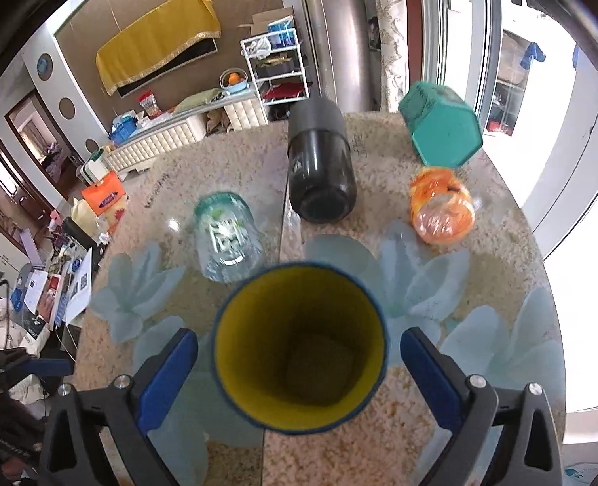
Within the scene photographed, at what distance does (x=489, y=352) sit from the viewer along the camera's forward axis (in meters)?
0.156

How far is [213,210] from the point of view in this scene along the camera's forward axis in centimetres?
22.1

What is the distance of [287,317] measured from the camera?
0.512ft

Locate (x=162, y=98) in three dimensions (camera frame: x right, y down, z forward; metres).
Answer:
(-1.230, -1.333, 1.666)

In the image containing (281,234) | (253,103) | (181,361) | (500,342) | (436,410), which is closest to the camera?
(436,410)

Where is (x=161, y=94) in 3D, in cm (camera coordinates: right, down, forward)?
(-122.7, -135.9, 163.2)

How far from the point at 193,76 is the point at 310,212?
2072 mm

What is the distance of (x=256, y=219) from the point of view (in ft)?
0.960

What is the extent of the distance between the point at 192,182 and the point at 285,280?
32.8 centimetres

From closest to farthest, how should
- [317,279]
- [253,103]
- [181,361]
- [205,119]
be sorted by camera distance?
[181,361]
[317,279]
[253,103]
[205,119]

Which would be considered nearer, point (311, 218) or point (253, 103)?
point (311, 218)

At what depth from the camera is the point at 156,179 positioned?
1.358ft

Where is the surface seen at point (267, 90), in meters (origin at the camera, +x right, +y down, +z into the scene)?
(-0.228, -1.125, 1.521)

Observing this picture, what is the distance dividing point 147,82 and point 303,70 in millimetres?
1417

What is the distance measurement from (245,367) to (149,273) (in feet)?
0.790

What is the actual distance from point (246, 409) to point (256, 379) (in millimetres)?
42

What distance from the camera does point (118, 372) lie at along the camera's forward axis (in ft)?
0.680

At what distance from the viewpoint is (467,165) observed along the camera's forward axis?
11.24 inches

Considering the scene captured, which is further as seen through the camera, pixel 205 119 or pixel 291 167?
pixel 205 119

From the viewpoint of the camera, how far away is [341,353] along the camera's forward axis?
18.8 centimetres

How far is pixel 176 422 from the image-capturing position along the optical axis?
171 mm

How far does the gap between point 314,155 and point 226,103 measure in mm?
1665

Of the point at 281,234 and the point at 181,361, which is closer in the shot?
the point at 181,361
